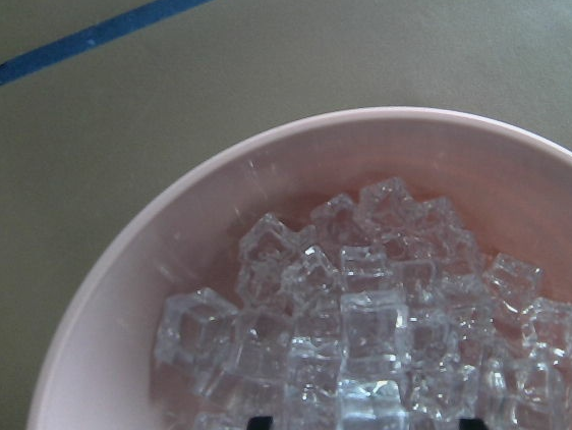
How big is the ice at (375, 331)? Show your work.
Physical size ~ 3.0 cm
Endpoints: (375, 291), (375, 375)
Apparent size = 375 - 291 = 84 px
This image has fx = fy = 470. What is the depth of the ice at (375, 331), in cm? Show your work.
Distance = focal length * physical size / apparent size = 470 * 3.0 / 84 = 16.8 cm
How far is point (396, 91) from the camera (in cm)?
23.5
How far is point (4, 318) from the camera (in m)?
0.222
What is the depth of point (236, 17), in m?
0.233
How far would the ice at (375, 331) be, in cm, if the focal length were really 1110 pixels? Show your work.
Distance = focal length * physical size / apparent size = 1110 * 3.0 / 84 = 39.6 cm
